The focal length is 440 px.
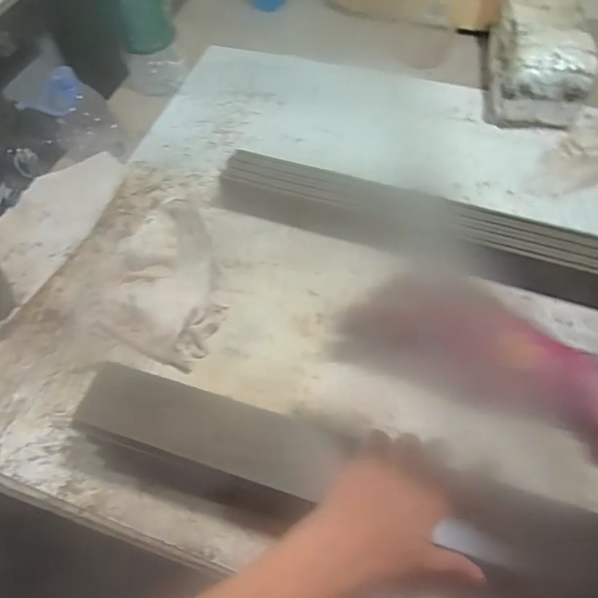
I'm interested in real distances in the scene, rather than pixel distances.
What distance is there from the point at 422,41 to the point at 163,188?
587 mm

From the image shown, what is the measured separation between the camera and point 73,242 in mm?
649

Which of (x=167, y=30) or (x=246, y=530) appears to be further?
(x=167, y=30)

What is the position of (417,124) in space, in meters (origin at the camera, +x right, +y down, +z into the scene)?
(0.205, -0.304, 0.787)

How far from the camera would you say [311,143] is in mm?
769

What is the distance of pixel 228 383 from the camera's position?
0.525 meters

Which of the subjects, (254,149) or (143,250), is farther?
(254,149)

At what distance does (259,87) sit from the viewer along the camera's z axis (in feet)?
2.758

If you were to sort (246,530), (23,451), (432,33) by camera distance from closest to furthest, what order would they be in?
(246,530)
(23,451)
(432,33)

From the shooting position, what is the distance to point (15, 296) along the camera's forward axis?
1.951ft

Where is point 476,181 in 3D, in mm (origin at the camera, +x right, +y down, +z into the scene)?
(279, -183, 706)

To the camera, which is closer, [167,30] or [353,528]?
[353,528]

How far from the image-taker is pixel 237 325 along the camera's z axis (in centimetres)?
56.8

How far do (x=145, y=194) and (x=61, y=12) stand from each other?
4.310 feet

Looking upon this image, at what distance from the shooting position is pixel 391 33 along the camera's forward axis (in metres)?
0.911

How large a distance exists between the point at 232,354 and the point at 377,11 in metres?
0.784

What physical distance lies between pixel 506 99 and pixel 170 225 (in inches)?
22.33

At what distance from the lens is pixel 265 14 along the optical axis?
0.986m

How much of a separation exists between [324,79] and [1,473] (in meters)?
0.815

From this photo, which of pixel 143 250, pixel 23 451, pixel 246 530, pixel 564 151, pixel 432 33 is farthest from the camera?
pixel 432 33

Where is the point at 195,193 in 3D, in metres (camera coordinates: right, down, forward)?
(-0.163, -0.163, 0.692)

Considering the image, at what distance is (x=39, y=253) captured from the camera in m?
0.638

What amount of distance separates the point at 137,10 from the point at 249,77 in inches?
8.57
